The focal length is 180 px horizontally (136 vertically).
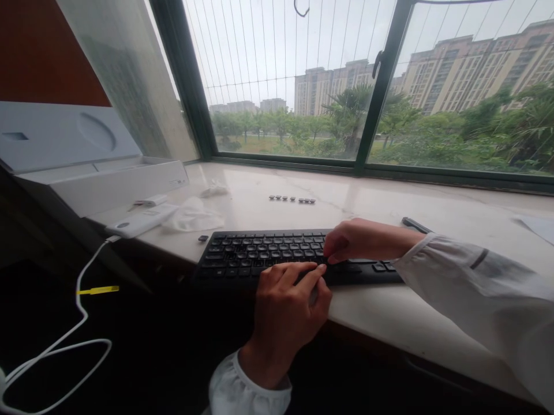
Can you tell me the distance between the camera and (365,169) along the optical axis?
77.7 centimetres

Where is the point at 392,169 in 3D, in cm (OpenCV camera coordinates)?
(50.1, -21.6, 74.6)

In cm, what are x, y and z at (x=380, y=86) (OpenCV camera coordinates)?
(35.0, -53.5, 57.8)

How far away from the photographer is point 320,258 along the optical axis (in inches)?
11.68

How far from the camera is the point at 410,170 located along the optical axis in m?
0.730

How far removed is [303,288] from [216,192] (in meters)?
0.521

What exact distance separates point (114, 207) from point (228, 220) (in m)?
0.398

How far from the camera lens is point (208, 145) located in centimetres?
111.7

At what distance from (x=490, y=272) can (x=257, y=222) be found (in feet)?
1.227

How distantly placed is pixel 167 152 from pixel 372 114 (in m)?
1.992

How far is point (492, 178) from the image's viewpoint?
59.7 centimetres

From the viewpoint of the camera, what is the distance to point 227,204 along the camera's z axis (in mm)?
561

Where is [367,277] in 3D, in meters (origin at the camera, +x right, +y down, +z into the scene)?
(0.138, 0.141, 0.265)

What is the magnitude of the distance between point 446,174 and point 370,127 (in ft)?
1.267

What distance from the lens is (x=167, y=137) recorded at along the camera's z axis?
5.923ft

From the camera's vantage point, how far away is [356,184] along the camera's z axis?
70.1cm

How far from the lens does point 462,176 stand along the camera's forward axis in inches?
25.20

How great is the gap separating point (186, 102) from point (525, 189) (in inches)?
61.02
